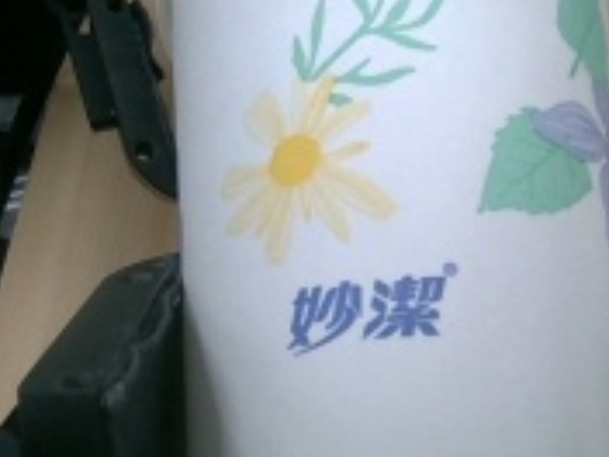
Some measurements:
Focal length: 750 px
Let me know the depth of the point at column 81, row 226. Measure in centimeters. It's roughly 30.9 centimeters from the lens.
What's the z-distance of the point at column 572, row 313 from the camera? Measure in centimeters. 7.1 centimeters or so.
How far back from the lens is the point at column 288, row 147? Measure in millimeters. Close to 76 millimeters.
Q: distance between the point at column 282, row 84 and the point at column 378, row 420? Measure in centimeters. Approximately 3.5 centimeters.
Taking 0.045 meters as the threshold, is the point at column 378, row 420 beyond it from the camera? yep
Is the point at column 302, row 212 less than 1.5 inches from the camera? nope
